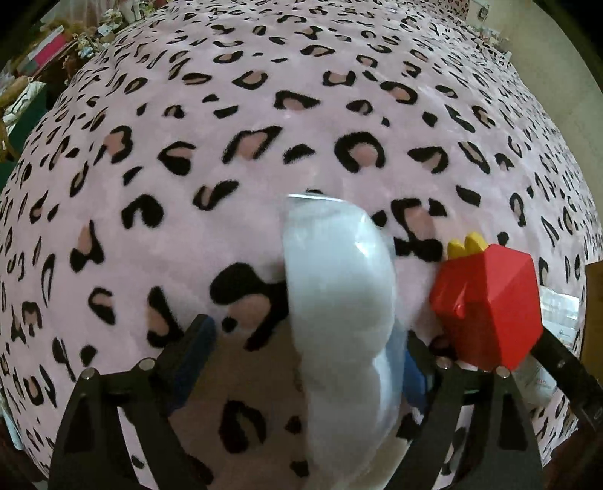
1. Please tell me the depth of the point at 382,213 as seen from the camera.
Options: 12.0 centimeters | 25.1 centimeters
12.0 centimeters
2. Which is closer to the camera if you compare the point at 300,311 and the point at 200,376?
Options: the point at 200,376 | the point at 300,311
the point at 300,311
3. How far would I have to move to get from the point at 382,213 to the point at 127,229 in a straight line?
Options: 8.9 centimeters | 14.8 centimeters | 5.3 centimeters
14.8 centimeters
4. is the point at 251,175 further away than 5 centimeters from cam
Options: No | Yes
Yes
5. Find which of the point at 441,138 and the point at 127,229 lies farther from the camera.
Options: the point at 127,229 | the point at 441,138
the point at 441,138
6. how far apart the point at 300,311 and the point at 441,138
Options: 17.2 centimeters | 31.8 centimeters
17.2 centimeters
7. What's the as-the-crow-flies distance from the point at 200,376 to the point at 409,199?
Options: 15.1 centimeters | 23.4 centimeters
15.1 centimeters
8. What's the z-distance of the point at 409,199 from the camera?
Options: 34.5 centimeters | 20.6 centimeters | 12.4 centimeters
12.4 centimeters
